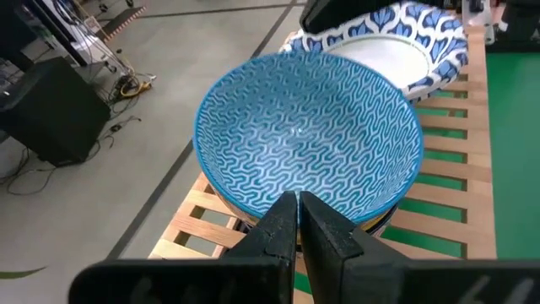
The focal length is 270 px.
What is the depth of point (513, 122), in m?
0.423
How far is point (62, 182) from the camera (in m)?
1.944
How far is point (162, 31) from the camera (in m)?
3.230
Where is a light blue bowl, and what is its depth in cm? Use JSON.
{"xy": [308, 126], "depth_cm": 16.8}
